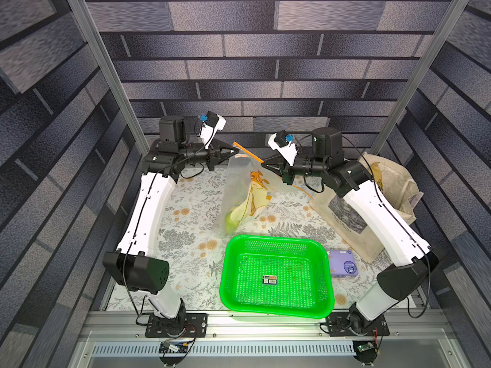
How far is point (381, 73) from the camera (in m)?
0.896
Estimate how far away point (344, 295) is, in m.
0.817
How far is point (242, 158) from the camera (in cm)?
68.5
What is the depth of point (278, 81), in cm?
91.6
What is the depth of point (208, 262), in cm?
89.9
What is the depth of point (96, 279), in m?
0.816
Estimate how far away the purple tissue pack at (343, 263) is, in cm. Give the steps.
Edges: (343, 250), (343, 276)
True size ≈ 9.6 cm
Size in pixels = 276 − 250 = 26 px
Focal length ≈ 220 px
Depth = focal length × true size ÷ size in pixels = 220 × 9.6 ÷ 26 = 81.2 cm
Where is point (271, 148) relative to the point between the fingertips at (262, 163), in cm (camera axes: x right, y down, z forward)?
1.8, -2.8, -9.6
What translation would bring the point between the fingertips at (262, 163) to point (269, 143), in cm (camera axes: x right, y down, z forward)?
1.1, -4.1, -10.1
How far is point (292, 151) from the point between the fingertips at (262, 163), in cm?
12.5
